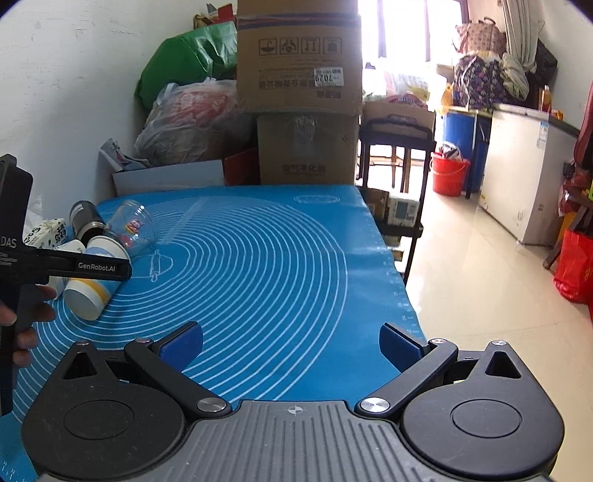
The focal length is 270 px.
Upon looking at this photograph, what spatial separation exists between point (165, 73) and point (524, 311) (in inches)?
63.89

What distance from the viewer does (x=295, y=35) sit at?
1.401 feet

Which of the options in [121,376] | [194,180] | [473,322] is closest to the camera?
[121,376]

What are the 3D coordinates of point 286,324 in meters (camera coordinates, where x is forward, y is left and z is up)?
(0.262, 0.007, -0.061)

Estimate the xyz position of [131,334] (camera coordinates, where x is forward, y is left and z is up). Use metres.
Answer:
(0.247, 0.169, -0.076)

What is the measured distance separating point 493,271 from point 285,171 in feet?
3.778

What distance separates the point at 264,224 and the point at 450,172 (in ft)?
6.796

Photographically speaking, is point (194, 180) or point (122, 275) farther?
point (194, 180)

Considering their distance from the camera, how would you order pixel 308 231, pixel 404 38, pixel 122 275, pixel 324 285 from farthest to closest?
pixel 404 38 → pixel 308 231 → pixel 324 285 → pixel 122 275

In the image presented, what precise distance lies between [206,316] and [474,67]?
2416 millimetres

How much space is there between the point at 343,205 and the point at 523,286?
3.797ft

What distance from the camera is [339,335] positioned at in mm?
247

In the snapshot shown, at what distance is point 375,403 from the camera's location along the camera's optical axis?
58 mm

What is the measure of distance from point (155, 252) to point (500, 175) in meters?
2.187

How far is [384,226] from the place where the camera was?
76.4 centimetres

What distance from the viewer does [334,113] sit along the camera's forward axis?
519mm

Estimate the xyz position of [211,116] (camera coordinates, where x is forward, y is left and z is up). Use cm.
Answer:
(64.2, 21.9, 38.2)

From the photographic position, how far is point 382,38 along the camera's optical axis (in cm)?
219.6

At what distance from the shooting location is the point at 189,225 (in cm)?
46.6

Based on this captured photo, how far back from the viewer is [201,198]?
592mm

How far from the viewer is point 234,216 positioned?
1.612 feet

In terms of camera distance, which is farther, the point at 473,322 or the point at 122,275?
the point at 473,322
